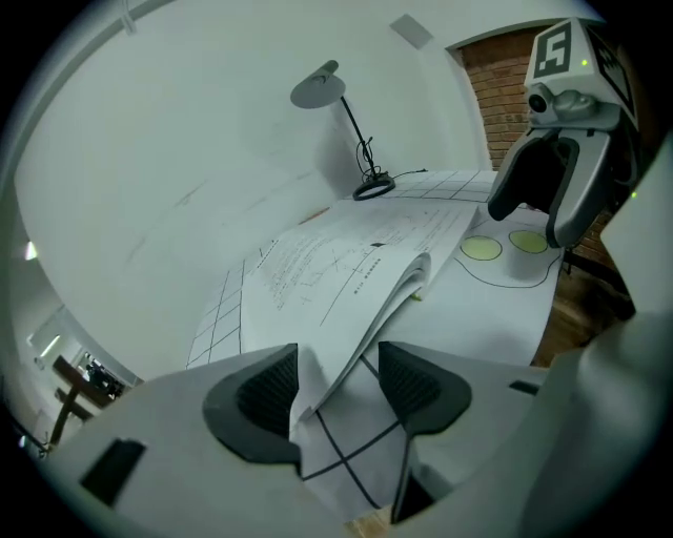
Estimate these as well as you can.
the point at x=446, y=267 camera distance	0.148 meters
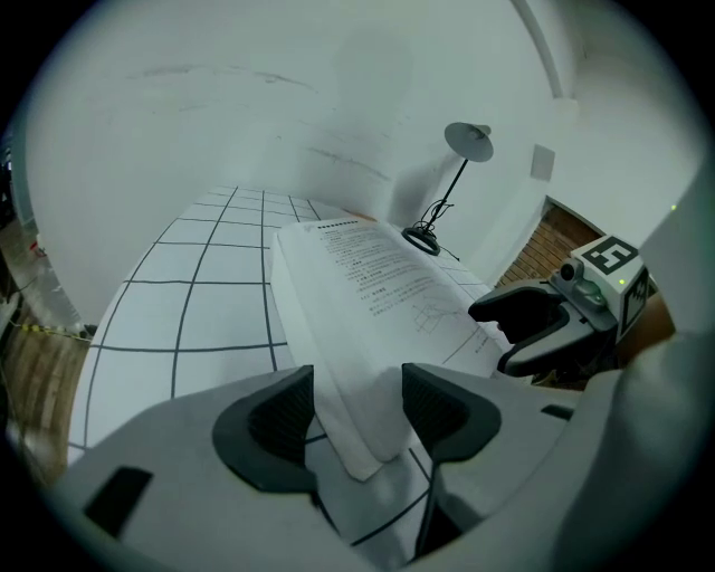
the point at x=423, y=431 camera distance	0.064 meters
